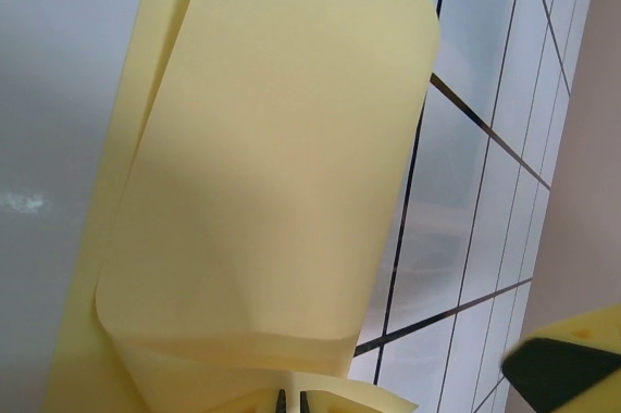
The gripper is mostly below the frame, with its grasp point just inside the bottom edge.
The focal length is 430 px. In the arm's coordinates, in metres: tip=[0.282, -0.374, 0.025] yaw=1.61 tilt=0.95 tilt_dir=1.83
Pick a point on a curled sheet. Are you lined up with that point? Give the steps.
Curled sheet: pixel (269, 103)
Going straight down, the gripper lands at: (257, 392)
Error right in the image ≈ 0.010 m
Error up in the image ≈ 0.064 m
Image right, in the arm's axes = (cos(yaw), sin(yaw)) = (cos(1.61), sin(1.61)) = (-0.039, 0.999)
Image up, in the arm's axes = (-sin(yaw), cos(yaw)) = (-0.999, -0.039)
Move = error right × image right + error up × image up = 0.010 × (-0.039, 0.999) + 0.064 × (-0.999, -0.039) = (-0.064, 0.007) m
New position = tip + move = (0.282, -0.374) + (-0.064, 0.007) = (0.218, -0.367) m
Length of the move = √((-0.064)² + 0.007²) = 0.064 m
Lined up (within 0.02 m)? 0.064 ≥ 0.02, so no
